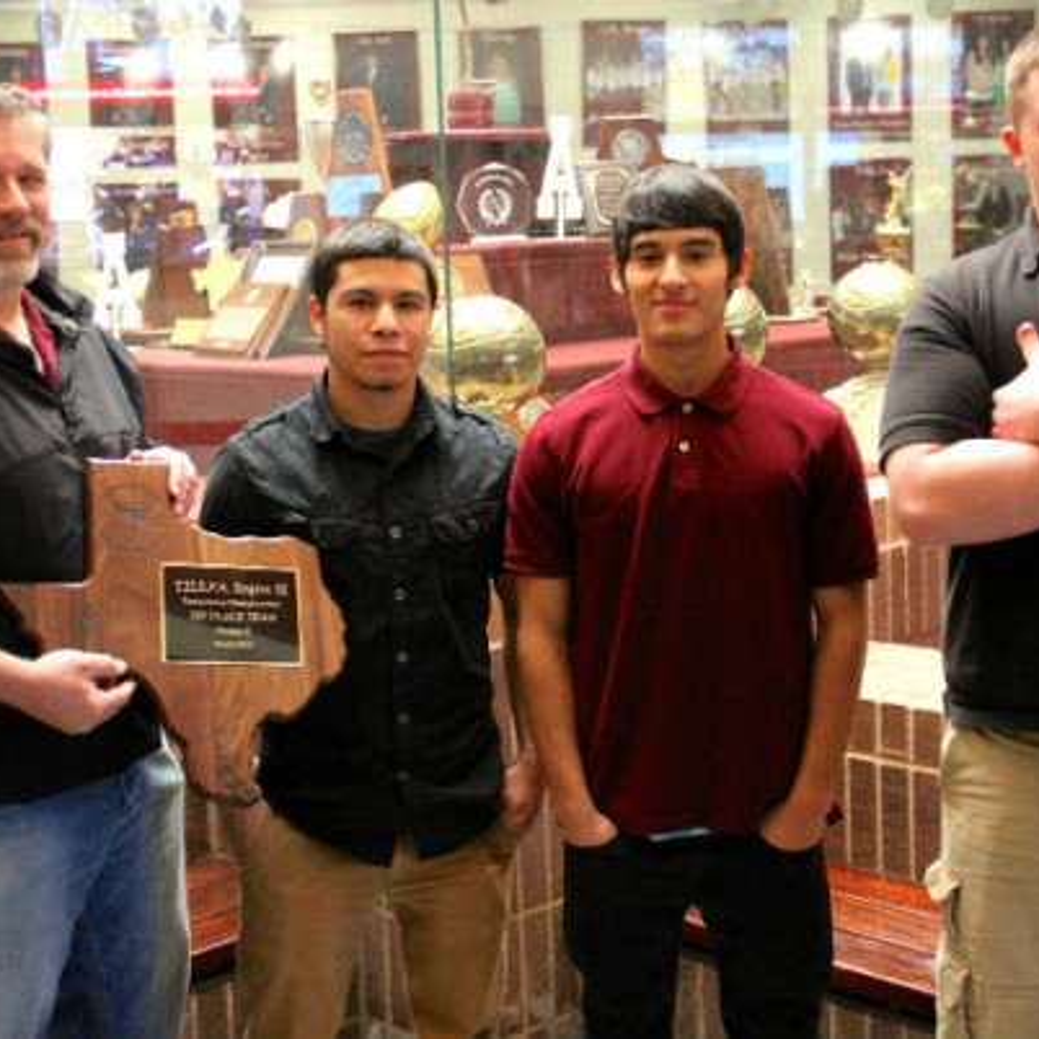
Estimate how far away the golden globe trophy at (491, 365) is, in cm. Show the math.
Opposite edges: (432, 323), (543, 381)
Actual span: about 22.7 cm
Span in the image = sqrt((543 - 432)^2 + (381 - 323)^2) = 125 px
Focal length: about 1860 px
Distance from the camera = focal length * actual span / span in the image = 1860 * 22.7 / 125 = 337.8 cm
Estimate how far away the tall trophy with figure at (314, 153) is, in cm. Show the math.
Opposite edges: (326, 81), (274, 229)
Actual span: about 32.2 cm
Span in the image = sqrt((326 - 274)^2 + (229 - 81)^2) = 157 px
Distance from the camera = focal length * actual span / span in the image = 1860 * 32.2 / 157 = 381.5 cm
